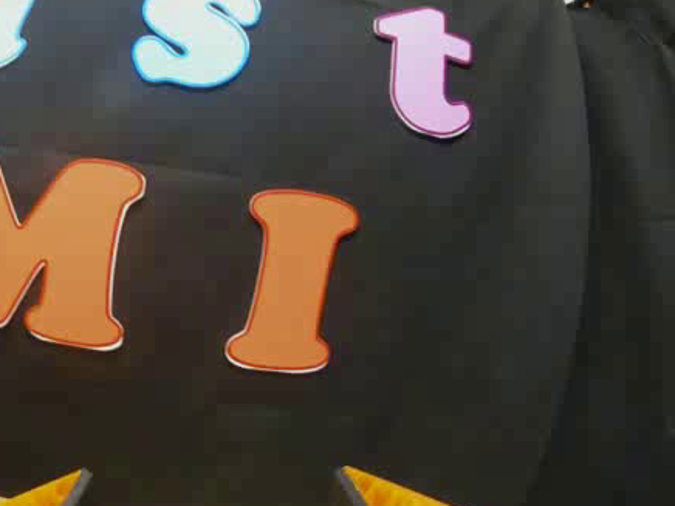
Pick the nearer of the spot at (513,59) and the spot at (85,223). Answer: the spot at (85,223)
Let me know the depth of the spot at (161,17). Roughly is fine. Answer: ~699 millimetres
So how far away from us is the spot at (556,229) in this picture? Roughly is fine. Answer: ~882 millimetres
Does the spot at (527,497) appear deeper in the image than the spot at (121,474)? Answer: yes
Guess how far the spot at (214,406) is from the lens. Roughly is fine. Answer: ~691 millimetres
